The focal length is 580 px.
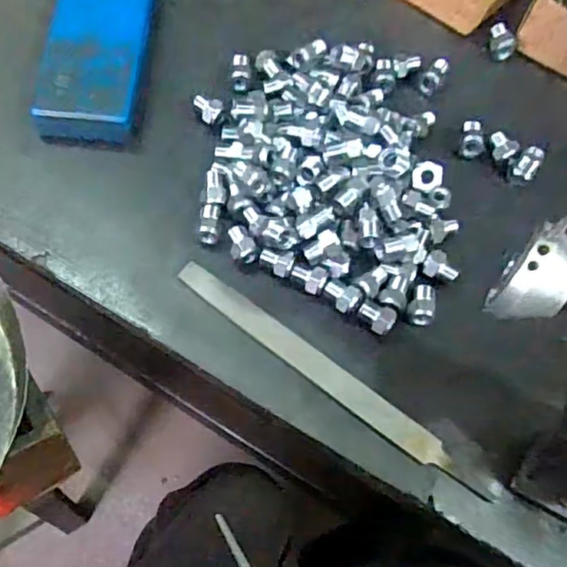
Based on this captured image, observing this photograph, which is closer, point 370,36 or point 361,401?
point 361,401

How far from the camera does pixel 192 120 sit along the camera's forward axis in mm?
583

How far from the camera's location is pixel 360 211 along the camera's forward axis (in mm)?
527

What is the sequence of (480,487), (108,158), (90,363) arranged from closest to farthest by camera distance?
1. (480,487)
2. (108,158)
3. (90,363)

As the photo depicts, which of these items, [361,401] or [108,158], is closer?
[361,401]

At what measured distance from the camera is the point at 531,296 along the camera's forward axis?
1.082ft

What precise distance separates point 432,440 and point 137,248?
11.54 inches

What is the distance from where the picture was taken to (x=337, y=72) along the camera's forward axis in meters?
0.62

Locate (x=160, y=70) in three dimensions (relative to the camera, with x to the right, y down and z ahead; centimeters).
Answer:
(-12.6, -20.2, 61.7)

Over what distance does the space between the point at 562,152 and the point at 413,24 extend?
201mm

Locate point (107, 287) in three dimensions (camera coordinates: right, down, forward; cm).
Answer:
(-15.3, 0.4, 49.4)

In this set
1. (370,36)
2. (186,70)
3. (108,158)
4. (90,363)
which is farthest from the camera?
(90,363)

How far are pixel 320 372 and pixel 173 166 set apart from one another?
233 mm

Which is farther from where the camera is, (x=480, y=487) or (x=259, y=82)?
(x=259, y=82)

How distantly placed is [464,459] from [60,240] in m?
0.39

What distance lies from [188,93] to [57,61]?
12.4 cm

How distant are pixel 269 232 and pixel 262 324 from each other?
7.4cm

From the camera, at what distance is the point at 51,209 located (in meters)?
0.53

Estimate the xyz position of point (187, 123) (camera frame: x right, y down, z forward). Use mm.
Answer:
(-94, -143, 580)

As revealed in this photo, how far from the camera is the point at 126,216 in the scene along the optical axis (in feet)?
1.75

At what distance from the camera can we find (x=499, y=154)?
0.61m

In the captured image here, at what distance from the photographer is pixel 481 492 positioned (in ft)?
1.48

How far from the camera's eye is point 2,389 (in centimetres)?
47.8
